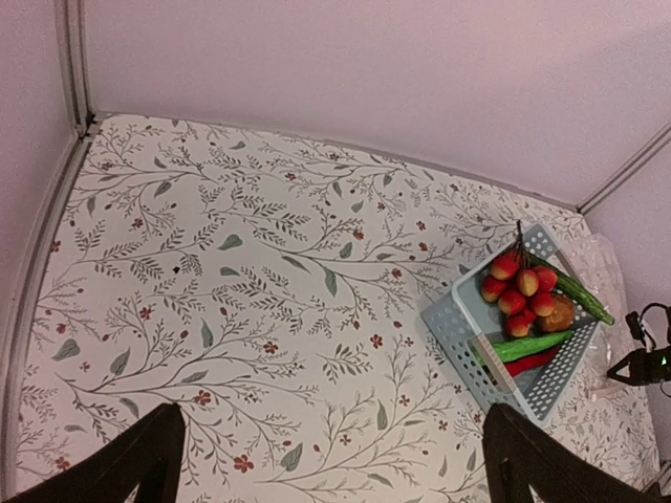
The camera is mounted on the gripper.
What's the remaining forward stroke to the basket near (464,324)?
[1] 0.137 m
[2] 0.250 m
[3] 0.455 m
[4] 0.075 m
2
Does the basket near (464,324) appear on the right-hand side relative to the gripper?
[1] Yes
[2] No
1
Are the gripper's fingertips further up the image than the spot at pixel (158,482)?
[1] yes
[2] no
1
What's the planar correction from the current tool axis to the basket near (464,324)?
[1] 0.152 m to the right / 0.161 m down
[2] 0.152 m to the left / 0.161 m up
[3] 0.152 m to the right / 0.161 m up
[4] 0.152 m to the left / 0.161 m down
1
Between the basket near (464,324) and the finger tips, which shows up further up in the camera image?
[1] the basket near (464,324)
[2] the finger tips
1
